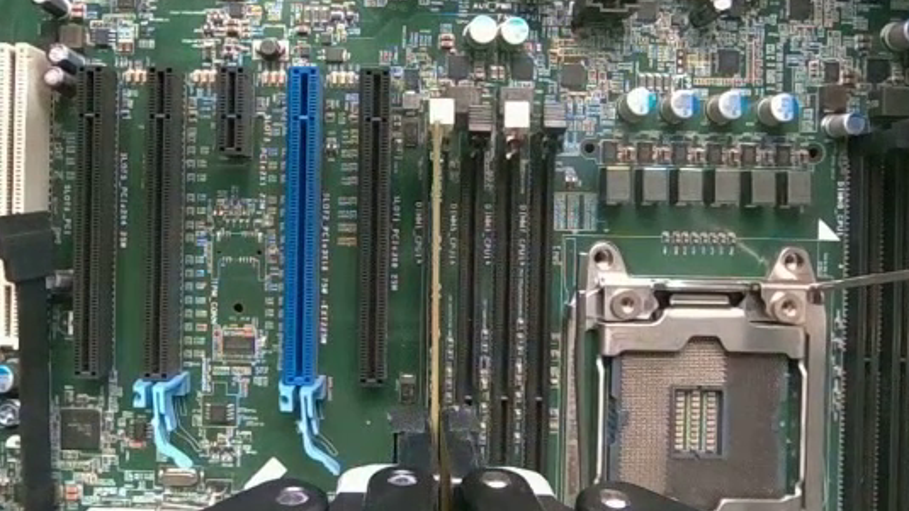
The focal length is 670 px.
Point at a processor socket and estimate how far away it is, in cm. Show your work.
Location: (695, 415)
Edge pixels: (597, 396), (824, 396)
Size in pixels = 824 - 597 = 227 px
Physical size ≈ 6.7 cm
Depth = focal length * physical size / size in pixels = 670 * 6.7 / 227 = 19.8 cm
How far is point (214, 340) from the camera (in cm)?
19.9
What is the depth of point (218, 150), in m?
0.19
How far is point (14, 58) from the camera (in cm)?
18.6
